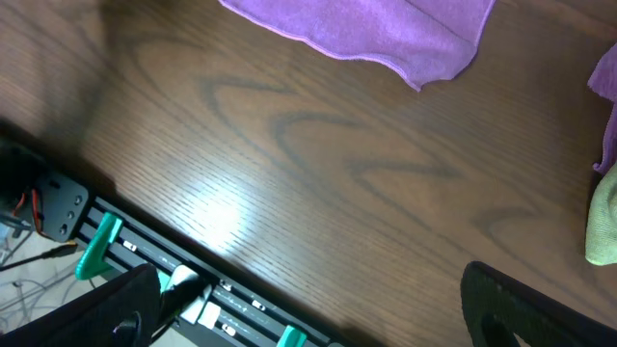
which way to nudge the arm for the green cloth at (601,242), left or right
It's right for the green cloth at (601,242).

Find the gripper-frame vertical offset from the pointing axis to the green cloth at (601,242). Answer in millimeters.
It's 105 mm down.

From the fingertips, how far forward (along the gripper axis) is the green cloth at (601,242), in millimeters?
162 mm along the approach axis.

